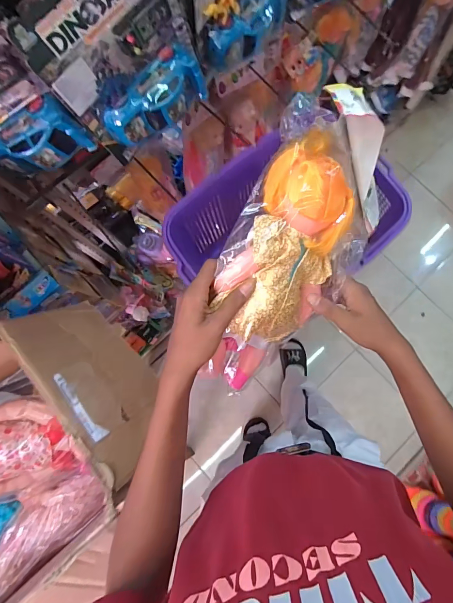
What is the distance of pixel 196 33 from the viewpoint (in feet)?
1.589

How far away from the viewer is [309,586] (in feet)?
0.685

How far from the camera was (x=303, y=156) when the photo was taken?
0.328 meters

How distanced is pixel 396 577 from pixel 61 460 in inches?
20.41

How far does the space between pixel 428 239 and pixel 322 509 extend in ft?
4.820

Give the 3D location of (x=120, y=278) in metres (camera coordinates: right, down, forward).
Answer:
(-0.373, -0.081, 1.268)

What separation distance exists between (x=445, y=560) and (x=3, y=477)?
23.29 inches

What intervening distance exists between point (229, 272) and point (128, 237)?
3.497 ft

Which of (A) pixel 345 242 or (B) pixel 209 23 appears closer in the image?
(A) pixel 345 242

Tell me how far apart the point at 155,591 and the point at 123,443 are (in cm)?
16.3

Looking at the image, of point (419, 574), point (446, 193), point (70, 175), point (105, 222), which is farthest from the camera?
point (446, 193)

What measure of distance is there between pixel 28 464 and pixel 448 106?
6.364 feet

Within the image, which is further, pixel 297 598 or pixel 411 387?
pixel 411 387

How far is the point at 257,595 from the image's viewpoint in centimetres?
21.3

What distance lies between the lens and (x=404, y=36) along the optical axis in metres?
1.049

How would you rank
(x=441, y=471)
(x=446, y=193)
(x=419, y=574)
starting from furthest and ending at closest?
(x=446, y=193) → (x=441, y=471) → (x=419, y=574)

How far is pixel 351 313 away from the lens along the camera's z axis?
0.384 metres

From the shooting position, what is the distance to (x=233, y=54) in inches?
21.21

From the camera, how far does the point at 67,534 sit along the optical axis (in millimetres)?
557

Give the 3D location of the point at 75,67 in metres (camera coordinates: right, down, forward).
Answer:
(-0.173, -0.278, 0.418)

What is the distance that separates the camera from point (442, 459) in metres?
0.359

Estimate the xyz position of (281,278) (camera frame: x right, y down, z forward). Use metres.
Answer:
(0.066, -0.025, 0.374)

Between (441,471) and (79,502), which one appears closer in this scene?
(441,471)
